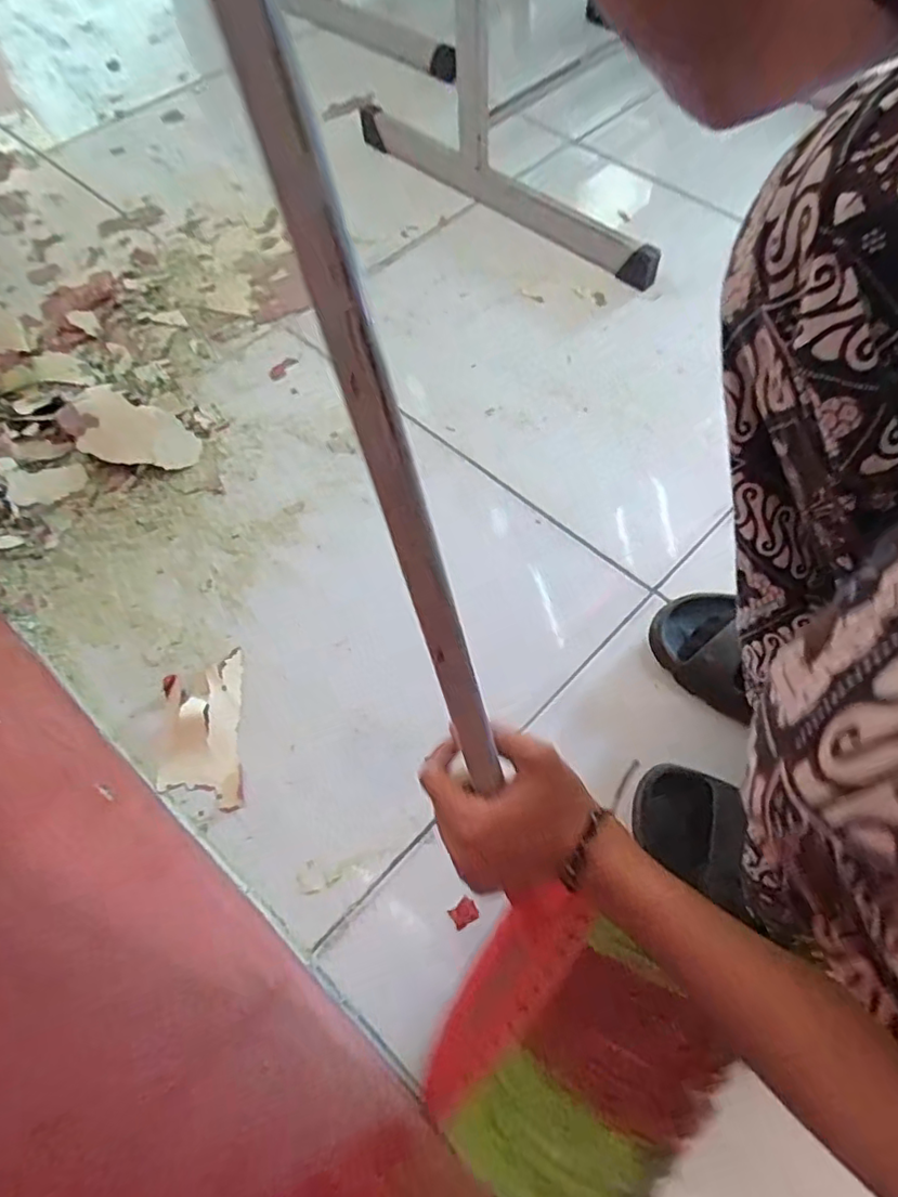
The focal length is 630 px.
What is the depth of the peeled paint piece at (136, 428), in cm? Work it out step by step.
Edge pixels: (71, 403), (200, 457)
Actual size ~ 15.7 cm
Apparent size = sqrt((200 - 71)**2 + (457 - 403)**2) = 140 px
Distance from the camera = focal length * actual size / apparent size = 630 * 15.7 / 140 = 70.7 cm
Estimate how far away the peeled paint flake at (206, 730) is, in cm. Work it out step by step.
Edge pixels: (234, 648), (232, 812)
Actual size ~ 14.9 cm
Apparent size = sqrt((234 - 232)**2 + (812 - 648)**2) = 164 px
Distance from the camera = focal length * actual size / apparent size = 630 * 14.9 / 164 = 57.2 cm
